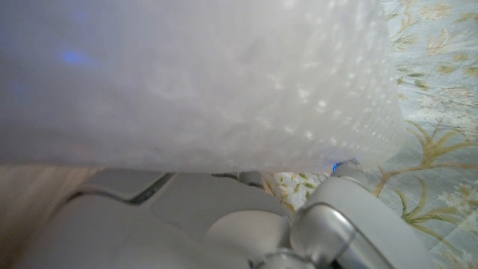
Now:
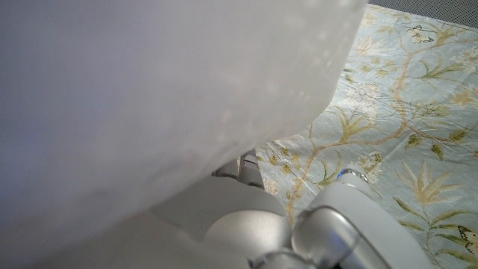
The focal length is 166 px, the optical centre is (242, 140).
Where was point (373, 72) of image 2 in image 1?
[458, 73]
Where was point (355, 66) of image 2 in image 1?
[429, 68]
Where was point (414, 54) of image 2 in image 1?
out of view
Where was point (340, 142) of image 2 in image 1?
[422, 166]
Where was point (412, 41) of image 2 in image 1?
out of view
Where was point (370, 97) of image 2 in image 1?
[460, 105]
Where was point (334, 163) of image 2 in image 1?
[416, 193]
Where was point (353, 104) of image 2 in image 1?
[434, 116]
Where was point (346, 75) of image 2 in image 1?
[417, 80]
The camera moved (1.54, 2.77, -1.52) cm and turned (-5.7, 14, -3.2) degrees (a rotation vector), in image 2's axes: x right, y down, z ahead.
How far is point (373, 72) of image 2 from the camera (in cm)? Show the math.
In image 1: (458, 73)
Lens distortion: small, but non-square pixels can throw off triangulation
Estimated depth ≈ 56.9 cm
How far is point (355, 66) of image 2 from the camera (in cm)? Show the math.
In image 1: (429, 68)
Lens distortion: small, but non-square pixels can throw off triangulation
Estimated depth ≈ 60.0 cm
